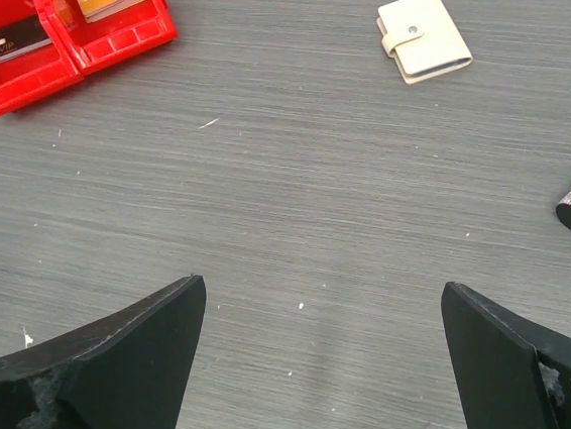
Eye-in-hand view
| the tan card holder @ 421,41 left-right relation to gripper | right |
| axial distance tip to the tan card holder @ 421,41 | 39.8 cm |
